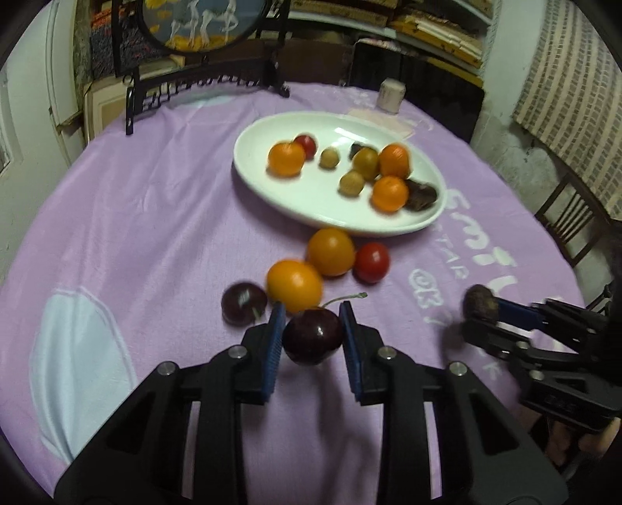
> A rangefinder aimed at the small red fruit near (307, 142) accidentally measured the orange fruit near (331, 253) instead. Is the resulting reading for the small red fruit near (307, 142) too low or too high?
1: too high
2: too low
2
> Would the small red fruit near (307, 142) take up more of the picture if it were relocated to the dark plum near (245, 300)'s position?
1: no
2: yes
2
